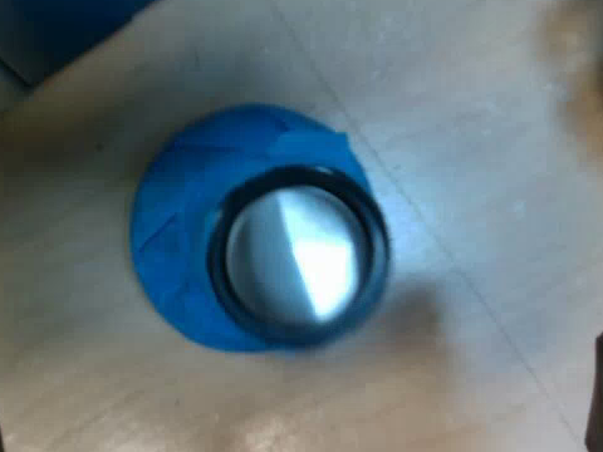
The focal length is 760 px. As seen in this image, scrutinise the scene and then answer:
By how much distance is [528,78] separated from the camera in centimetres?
17.2

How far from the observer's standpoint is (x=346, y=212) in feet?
0.49

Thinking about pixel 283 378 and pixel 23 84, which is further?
pixel 283 378

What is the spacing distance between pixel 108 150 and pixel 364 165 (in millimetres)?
55

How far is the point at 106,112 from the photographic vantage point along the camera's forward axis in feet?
0.52

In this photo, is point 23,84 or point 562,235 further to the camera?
point 562,235

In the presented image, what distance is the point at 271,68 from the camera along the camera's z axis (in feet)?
0.53

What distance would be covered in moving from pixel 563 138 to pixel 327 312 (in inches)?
2.71

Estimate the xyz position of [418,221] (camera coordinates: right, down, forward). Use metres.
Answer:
(0.026, -0.001, 0.171)

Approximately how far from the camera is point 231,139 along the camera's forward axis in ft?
0.49

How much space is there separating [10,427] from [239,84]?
87mm

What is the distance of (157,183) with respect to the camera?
0.15 metres

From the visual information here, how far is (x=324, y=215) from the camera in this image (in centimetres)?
15.0

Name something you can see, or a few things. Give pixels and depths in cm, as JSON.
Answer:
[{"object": "blue tamper", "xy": [192, 234], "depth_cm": 14.7}]

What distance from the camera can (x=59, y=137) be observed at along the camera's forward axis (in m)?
0.16

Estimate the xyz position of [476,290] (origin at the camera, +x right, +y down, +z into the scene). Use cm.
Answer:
(4.0, 1.5, 17.4)

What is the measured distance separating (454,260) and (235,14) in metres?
0.07
